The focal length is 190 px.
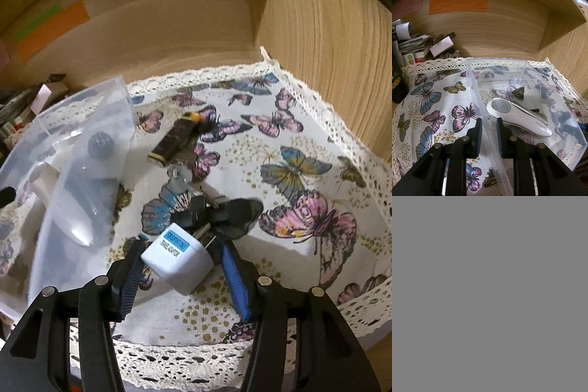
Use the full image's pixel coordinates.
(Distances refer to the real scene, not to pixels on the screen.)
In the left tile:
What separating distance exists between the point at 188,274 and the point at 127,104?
0.695ft

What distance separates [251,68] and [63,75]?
400mm

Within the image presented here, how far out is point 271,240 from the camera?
125 millimetres

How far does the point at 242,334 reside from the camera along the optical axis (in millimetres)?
86

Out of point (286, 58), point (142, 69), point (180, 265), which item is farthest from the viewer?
point (142, 69)

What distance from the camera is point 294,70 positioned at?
0.639 feet

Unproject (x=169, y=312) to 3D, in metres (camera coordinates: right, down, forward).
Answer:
(-0.016, 0.077, 0.104)

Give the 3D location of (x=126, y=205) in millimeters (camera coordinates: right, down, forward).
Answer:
(-63, 9, 161)

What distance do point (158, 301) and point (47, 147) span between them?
305mm

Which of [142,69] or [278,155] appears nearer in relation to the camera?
[278,155]

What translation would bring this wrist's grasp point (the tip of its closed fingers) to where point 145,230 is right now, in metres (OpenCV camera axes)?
(-0.031, -0.012, 0.016)

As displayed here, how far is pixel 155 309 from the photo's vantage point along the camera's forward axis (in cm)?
10.7

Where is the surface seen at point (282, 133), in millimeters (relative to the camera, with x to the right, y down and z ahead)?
(99, -71, 188)

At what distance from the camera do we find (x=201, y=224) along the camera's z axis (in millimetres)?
126

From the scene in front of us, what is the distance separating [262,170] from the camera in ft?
0.531

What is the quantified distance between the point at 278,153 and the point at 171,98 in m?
0.186

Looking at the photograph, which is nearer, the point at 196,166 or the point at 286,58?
the point at 196,166

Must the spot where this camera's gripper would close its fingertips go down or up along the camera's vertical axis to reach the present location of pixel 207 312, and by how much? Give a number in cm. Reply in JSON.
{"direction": "down", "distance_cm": 3.5}

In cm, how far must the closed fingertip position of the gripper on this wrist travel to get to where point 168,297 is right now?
3.4

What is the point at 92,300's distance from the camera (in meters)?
0.058

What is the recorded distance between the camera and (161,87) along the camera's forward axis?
0.286 m

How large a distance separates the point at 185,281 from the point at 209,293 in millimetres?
24

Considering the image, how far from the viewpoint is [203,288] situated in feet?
0.368

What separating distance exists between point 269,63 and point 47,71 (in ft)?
1.543

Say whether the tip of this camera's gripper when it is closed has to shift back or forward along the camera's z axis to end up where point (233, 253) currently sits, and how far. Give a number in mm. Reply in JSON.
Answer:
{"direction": "back", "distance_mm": 29}

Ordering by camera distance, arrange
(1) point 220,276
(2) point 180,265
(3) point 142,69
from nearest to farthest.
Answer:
(2) point 180,265 → (1) point 220,276 → (3) point 142,69

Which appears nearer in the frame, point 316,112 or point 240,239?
point 240,239
